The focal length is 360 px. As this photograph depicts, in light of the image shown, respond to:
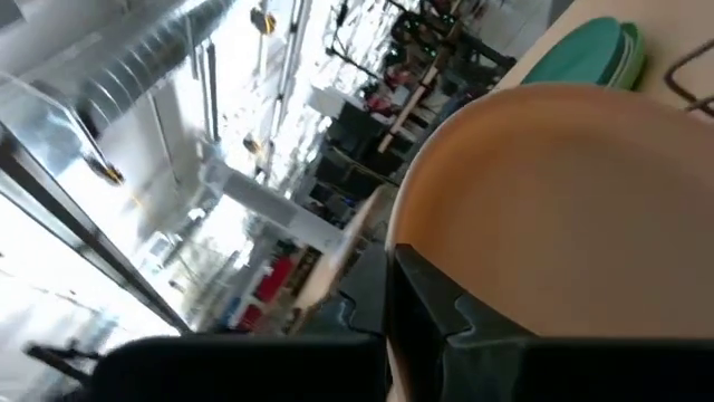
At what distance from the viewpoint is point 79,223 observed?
2.357 metres

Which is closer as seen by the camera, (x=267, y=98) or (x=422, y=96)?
(x=422, y=96)

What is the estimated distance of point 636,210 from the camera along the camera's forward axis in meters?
0.134

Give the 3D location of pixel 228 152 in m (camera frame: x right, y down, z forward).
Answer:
(-1.711, -0.634, 4.841)

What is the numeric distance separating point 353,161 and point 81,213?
272.2cm

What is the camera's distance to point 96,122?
7.717 ft

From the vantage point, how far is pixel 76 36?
2.366 meters

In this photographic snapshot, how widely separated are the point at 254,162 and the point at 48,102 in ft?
9.633

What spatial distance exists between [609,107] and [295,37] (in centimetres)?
491.9

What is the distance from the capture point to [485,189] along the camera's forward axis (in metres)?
0.143

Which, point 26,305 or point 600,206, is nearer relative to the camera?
point 600,206

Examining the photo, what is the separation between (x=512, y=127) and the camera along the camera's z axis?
0.475ft

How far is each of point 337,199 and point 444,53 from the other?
2.197 metres

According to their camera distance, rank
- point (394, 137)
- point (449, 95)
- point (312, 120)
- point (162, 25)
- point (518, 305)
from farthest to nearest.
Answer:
point (312, 120)
point (394, 137)
point (449, 95)
point (162, 25)
point (518, 305)

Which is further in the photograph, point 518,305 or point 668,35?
point 668,35

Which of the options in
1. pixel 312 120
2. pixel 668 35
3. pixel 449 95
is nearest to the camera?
pixel 668 35

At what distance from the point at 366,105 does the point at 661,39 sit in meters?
3.814

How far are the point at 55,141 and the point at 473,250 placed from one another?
9.475 feet

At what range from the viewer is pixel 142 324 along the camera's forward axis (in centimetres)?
385.4

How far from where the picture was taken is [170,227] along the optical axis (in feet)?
14.963

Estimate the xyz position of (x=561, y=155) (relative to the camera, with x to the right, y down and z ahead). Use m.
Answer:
(0.081, -0.017, 0.143)

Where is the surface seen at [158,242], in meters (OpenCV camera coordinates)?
(-2.415, 0.525, 4.419)

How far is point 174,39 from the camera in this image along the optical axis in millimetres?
2686
